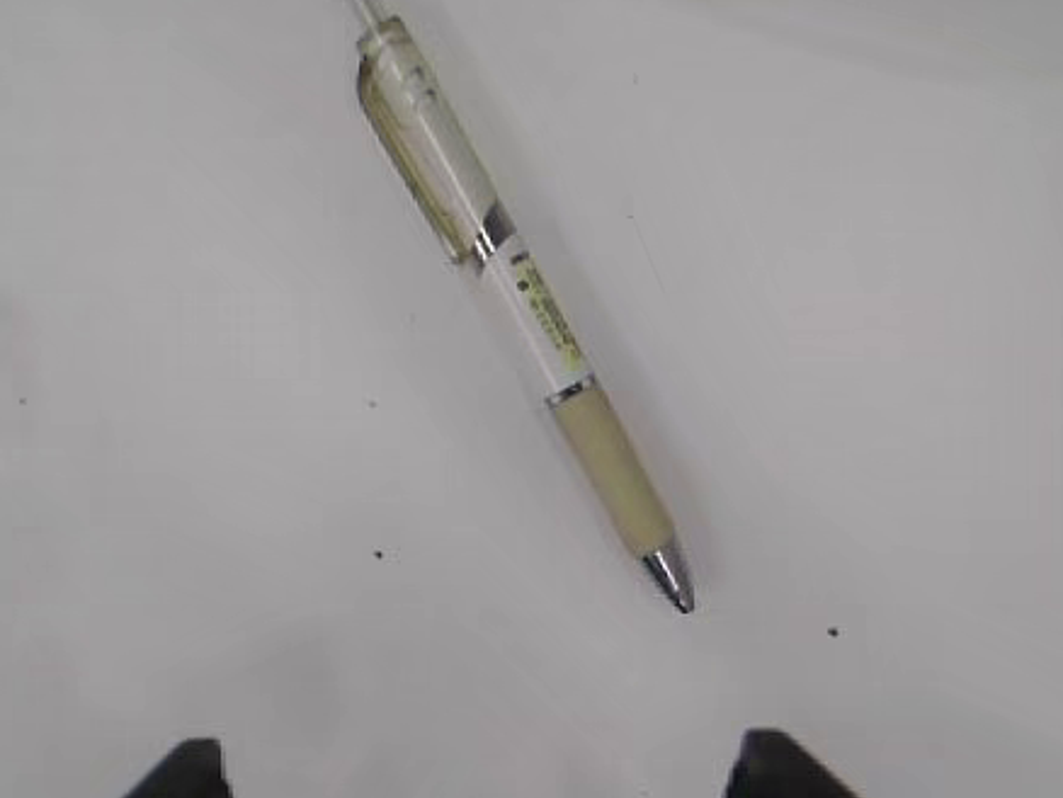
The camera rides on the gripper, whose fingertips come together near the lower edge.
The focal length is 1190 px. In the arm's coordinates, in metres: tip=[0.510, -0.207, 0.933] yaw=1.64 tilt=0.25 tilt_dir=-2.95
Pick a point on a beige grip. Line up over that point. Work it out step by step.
Beige grip: pixel (588, 420)
Where the gripper would land: (479, 519)
Offset right in the picture: about 0.023 m
Offset up in the picture: about 0.022 m
Picture right, in the arm's axes = (cos(yaw), sin(yaw)) = (cos(1.64), sin(1.64)) = (-0.069, 0.998)
Picture up, in the arm's axes = (-sin(yaw), cos(yaw)) = (-0.998, -0.069)
Move = offset right * picture right + offset up * picture up = 0.023 * (-0.069, 0.998) + 0.022 * (-0.998, -0.069) = (-0.024, 0.021) m
Goal = tip + move = (0.510, -0.207) + (-0.024, 0.021) = (0.486, -0.186) m
Length of the move = sqrt((-0.024)^2 + 0.021^2) = 0.032 m
Already lined up (within 0.02 m)? 0.032 >= 0.02, so no
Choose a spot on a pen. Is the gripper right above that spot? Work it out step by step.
Pen: pixel (406, 105)
Where the gripper would land: (479, 519)
Offset right in the picture: about -0.015 m
Offset up in the picture: about 0.086 m
Picture right, in the arm's axes = (cos(yaw), sin(yaw)) = (cos(1.64), sin(1.64)) = (-0.069, 0.998)
Picture up, in the arm's axes = (-sin(yaw), cos(yaw)) = (-0.998, -0.069)
Move = offset right * picture right + offset up * picture up = -0.015 * (-0.069, 0.998) + 0.086 * (-0.998, -0.069) = (-0.085, -0.021) m
Goal = tip + move = (0.510, -0.207) + (-0.085, -0.021) = (0.425, -0.228) m
Length of the move = sqrt((-0.085)^2 + (-0.021)^2) = 0.088 m
Lined up (within 0.02 m)? 0.088 >= 0.02, so no
